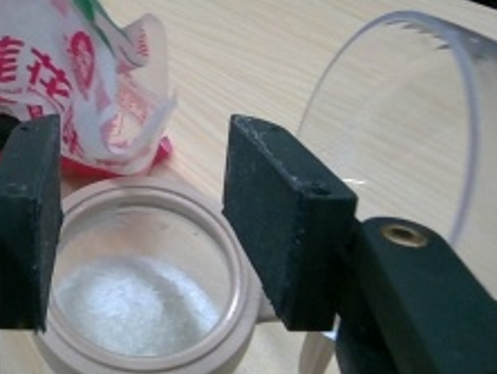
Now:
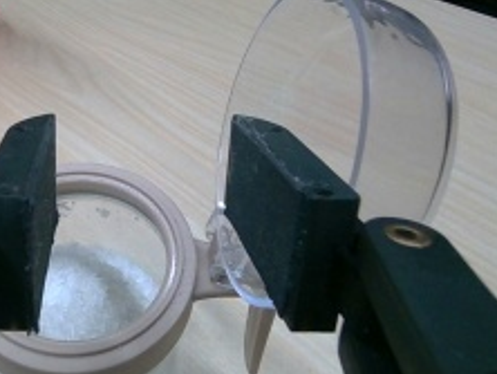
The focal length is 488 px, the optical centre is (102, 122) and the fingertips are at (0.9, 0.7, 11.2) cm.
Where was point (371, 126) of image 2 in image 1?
[480, 168]
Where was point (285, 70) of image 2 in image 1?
[364, 94]
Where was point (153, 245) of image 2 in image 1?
[212, 261]
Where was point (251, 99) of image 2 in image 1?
[325, 123]
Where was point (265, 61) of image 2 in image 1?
[343, 84]
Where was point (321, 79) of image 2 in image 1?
[403, 105]
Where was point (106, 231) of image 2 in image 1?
[163, 245]
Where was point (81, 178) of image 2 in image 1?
[138, 191]
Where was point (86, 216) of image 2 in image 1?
[144, 229]
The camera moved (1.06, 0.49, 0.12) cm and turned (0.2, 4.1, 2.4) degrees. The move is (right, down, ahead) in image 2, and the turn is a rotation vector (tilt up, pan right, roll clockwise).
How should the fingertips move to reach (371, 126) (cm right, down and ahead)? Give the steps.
Match in image 1: (480, 168)
Lens distortion: small
Corrected for the turn = (480, 168) rotated by (-0.2, -4.1, -2.4) degrees = (429, 153)
Shift in x = 429 − 371 = 58 px
Pixels from centre = 429 − 102 = 327 px
Depth = (focal length × move right − pixels from centre × move ahead) ÷ shift = (488 × 1.06 − 327 × 0.12) ÷ 58 = (517.28 − 39.24) ÷ 58 = 478.04 ÷ 58 = 8.2 cm
Right of the camera = (x − centre x) × depth ÷ focal length = (371 − 102) × 8.2 ÷ 488 = 4.5 cm
Down from the camera = (y − centre y) × depth ÷ focal length = (126 − 122) × 8.2 ÷ 488 = 0.1 cm
Offset = (right, down, depth) − fingertips = (4.5, 0.1, 8.2) − (0.9, 0.7, 11.2) = (3.6, -0.6, -3.0) cm
Between the fingers? maybe
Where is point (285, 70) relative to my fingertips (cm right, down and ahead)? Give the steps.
Match in image 1: (364, 94)
Lens distortion: small
Corrected for the turn = (364, 94) rotated by (-0.2, -4.1, -2.4) degrees = (319, 87)
Shift in x = 319 − 285 = 34 px
Pixels from centre = 319 − 102 = 217 px
Depth = (focal length × move right − pixels from centre × move ahead) ÷ shift = (488 × 1.06 − 217 × 0.12) ÷ 34 = (517.28 − 26.04) ÷ 34 = 491.24 ÷ 34 = 14.4 cm
Right of the camera = (x − centre x) × depth ÷ focal length = (285 − 102) × 14.4 ÷ 488 = 5.4 cm
Down from the camera = (y − centre y) × depth ÷ focal length = (70 − 122) × 14.4 ÷ 488 = -1.5 cm
Offset = (right, down, depth) − fingertips = (5.4, -1.5, 14.4) − (0.9, 0.7, 11.2) = (4.5, -2.2, 3.2) cm
Between the fingers? no
